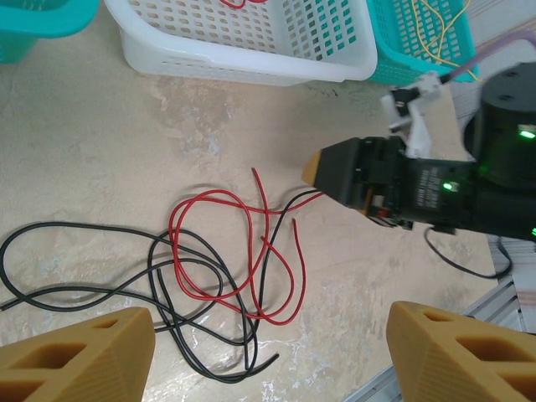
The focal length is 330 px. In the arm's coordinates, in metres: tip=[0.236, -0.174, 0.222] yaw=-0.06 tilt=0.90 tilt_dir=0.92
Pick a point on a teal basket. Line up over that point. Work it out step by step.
Teal basket: at (28, 21)
Where the gripper would land: (117, 295)
Gap right in the image ~ -0.078 m
Gap up in the image ~ 0.137 m
Image right, in the arm's axes = (cos(yaw), sin(yaw)) = (cos(-0.06), sin(-0.06)) = (0.998, -0.060)
Image up, in the arm's axes = (-sin(yaw), cos(yaw)) = (0.060, 0.998)
Move = gap right * image right + gap up * image up = -0.078 * (0.998, -0.060) + 0.137 * (0.060, 0.998) = (-0.070, 0.141) m
Target = tip + move = (0.236, -0.174) + (-0.070, 0.141) = (0.166, -0.033) m
Distance to move = sqrt((-0.070)**2 + 0.141**2) = 0.157 m
Lined up to begin with (within 0.02 m)? 0.157 >= 0.02, so no
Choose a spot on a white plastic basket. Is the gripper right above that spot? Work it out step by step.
White plastic basket: at (274, 42)
Where the gripper would land: (117, 295)
Gap right in the image ~ 0.143 m
Gap up in the image ~ 0.294 m
Image right, in the arm's axes = (cos(yaw), sin(yaw)) = (cos(-0.06), sin(-0.06)) = (0.998, -0.060)
Image up, in the arm's axes = (-sin(yaw), cos(yaw)) = (0.060, 0.998)
Move = gap right * image right + gap up * image up = 0.143 * (0.998, -0.060) + 0.294 * (0.060, 0.998) = (0.160, 0.285) m
Target = tip + move = (0.236, -0.174) + (0.160, 0.285) = (0.396, 0.111) m
Distance to move = sqrt(0.160**2 + 0.285**2) = 0.327 m
Lined up (within 0.02 m)? 0.327 >= 0.02, so no
